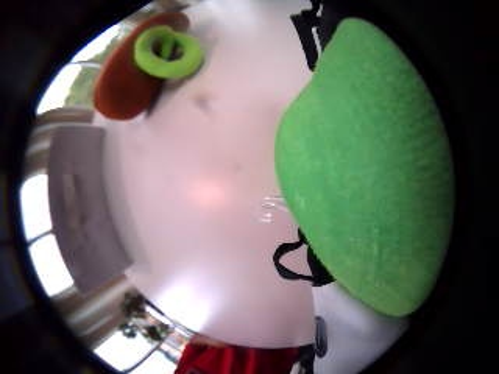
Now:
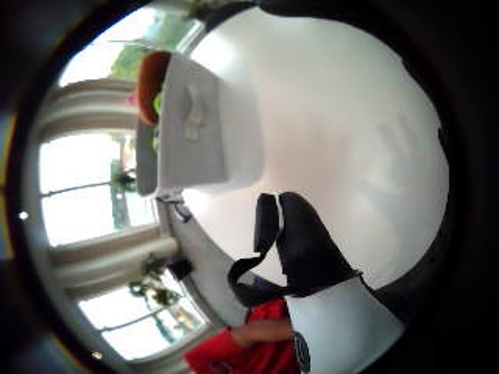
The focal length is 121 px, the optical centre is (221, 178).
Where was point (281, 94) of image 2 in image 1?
[141, 168]
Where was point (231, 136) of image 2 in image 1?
[117, 220]
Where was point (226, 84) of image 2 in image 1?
[105, 145]
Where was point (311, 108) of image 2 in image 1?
[176, 198]
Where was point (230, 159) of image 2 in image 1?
[125, 245]
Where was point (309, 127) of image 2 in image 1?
[177, 231]
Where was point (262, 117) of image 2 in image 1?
[131, 205]
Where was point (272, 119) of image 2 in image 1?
[138, 209]
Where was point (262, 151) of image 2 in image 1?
[143, 248]
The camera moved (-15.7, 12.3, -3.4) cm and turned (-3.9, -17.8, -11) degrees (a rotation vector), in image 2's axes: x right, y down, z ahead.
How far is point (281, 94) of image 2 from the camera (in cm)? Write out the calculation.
Same point in image 1: (141, 168)
Lens distortion: too large to triangulate
Depth ≈ 17.9 cm
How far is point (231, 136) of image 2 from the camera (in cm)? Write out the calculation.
Same point in image 1: (117, 220)
Lens distortion: too large to triangulate
Depth ≈ 25.4 cm
